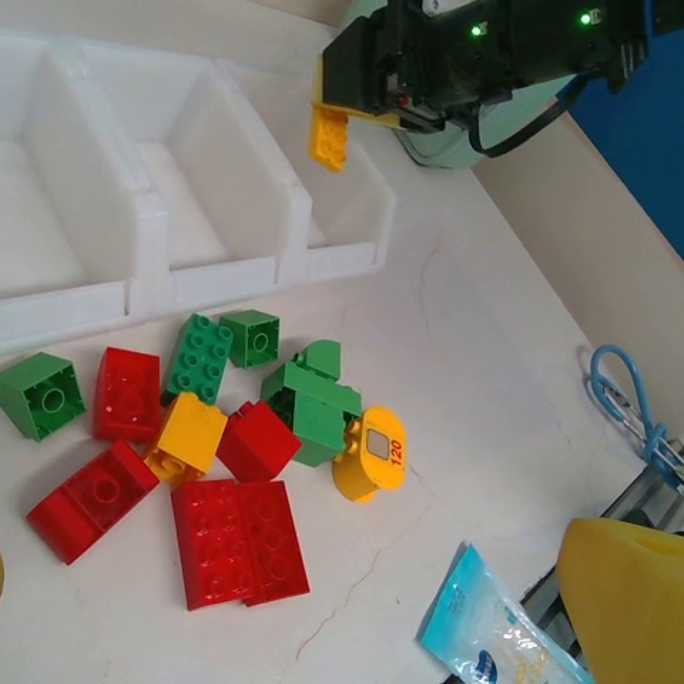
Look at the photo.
Q1. When the small green studded plastic brick at 37,392 is pulled away from the rounded yellow lego at 371,466, which side of the small green studded plastic brick at 37,392 goes last, right or left?
A1. Right.

Q2. In a mirror-image copy of the picture, is the red lego at 104,490 farther left than the rounded yellow lego at 371,466?
A2. No.

Q3. From which side should air be blown at the small green studded plastic brick at 37,392 to move it away from the photo's middle, left or right?
A3. Right.

